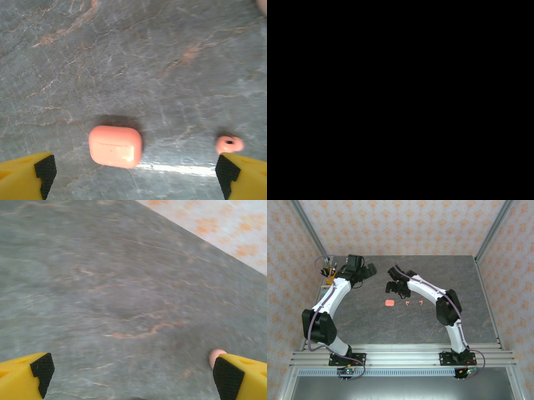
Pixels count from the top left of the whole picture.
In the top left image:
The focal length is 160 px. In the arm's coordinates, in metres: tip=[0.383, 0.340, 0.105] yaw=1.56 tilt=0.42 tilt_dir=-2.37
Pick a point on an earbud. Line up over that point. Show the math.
Earbud: at (229, 144)
Spot straight below the gripper: (159, 120)
Gap right in the picture ~ 0.066 m
Gap up in the picture ~ -0.015 m
Picture right, in the arm's axes = (cos(yaw), sin(yaw)) = (cos(1.56), sin(1.56)) = (0.011, 1.000)
Picture up, in the arm's axes = (-sin(yaw), cos(yaw)) = (-1.000, 0.011)
Move = gap right * picture right + gap up * picture up = 0.066 * (0.011, 1.000) + (-0.015) * (-1.000, 0.011) = (0.016, 0.066) m
Target = tip + move = (0.383, 0.340) + (0.016, 0.066) = (0.399, 0.406) m
Distance to move = sqrt(0.016**2 + 0.066**2) = 0.068 m
Lined up already (within 0.02 m)? 0.068 >= 0.02, so no
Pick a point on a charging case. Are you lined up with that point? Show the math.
Charging case: at (115, 146)
Spot straight below the gripper: (159, 120)
Gap right in the picture ~ -0.043 m
Gap up in the picture ~ -0.026 m
Picture right, in the arm's axes = (cos(yaw), sin(yaw)) = (cos(1.56), sin(1.56)) = (0.011, 1.000)
Picture up, in the arm's axes = (-sin(yaw), cos(yaw)) = (-1.000, 0.011)
Move = gap right * picture right + gap up * picture up = -0.043 * (0.011, 1.000) + (-0.026) * (-1.000, 0.011) = (0.026, -0.043) m
Target = tip + move = (0.383, 0.340) + (0.026, -0.043) = (0.409, 0.297) m
Distance to move = sqrt(0.026**2 + (-0.043)**2) = 0.050 m
Lined up (within 0.02 m)? 0.050 >= 0.02, so no
